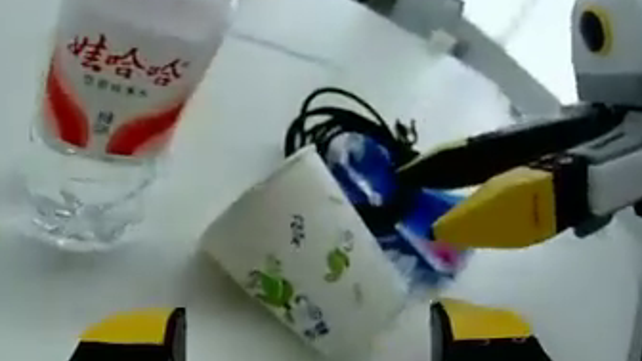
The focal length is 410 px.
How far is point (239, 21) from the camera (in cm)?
49.6
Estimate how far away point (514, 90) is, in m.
2.28
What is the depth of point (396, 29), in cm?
123.9
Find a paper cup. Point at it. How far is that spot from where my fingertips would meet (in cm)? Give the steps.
Where the fingertips would meet: at (287, 292), depth ≈ 12.4 cm
Paper cup: at (295, 243), depth ≈ 15.7 cm
Ahead = object depth − fingertip depth = 15.7 − 12.4 = 3.3 cm
Right of the fingertips ≈ 0.3 cm
Down from the fingertips ≈ -0.8 cm
Distance = √(ahead² + right² + down²) = √(3.3² + 0.3² + (-0.8)²) = 3.4 cm
